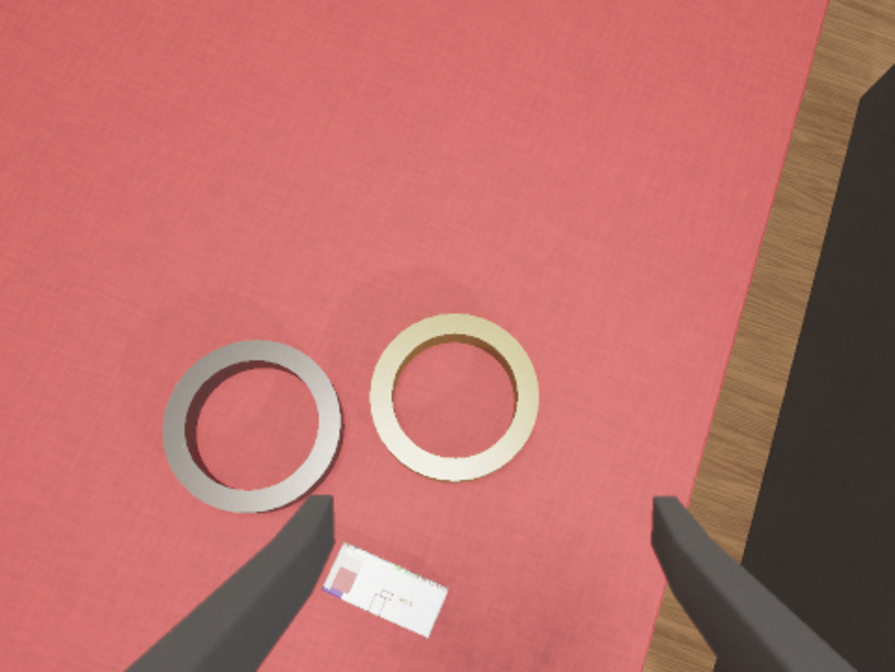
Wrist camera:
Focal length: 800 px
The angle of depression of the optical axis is 76°.
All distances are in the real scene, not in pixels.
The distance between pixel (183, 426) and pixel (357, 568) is 129 millimeters.
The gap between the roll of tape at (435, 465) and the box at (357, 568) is 53 millimeters.
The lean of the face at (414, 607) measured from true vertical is 90°.
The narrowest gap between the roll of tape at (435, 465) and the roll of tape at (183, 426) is 18 millimeters.
